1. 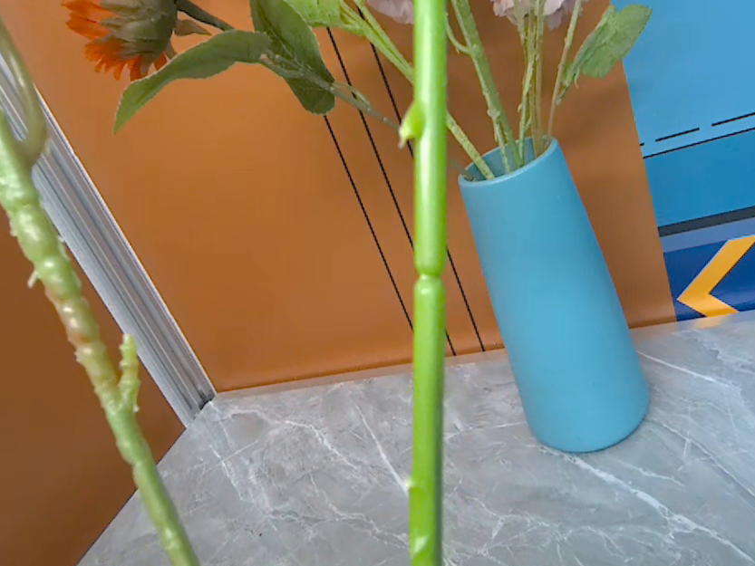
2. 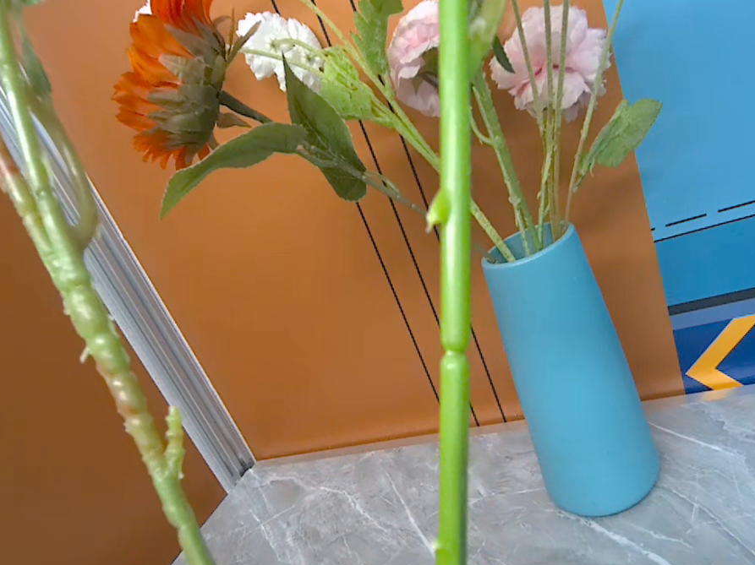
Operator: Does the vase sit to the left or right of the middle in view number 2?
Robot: Right
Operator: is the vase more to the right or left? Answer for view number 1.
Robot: Right
